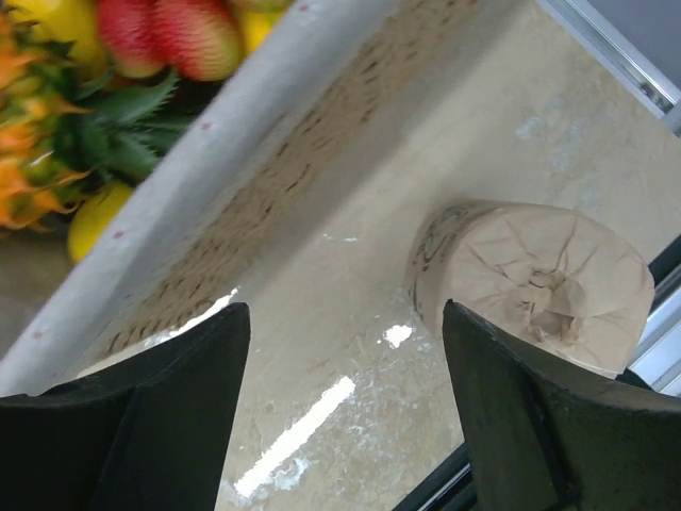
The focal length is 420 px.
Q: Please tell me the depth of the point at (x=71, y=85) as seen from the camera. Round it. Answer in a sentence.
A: It's 18 cm away.
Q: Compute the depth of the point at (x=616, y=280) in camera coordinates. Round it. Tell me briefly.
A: Maybe 19 cm.
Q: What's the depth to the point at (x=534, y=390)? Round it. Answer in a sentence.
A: It's roughly 8 cm from the lens.
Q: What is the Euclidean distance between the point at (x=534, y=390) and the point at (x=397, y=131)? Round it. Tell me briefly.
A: Straight line: 26 cm.
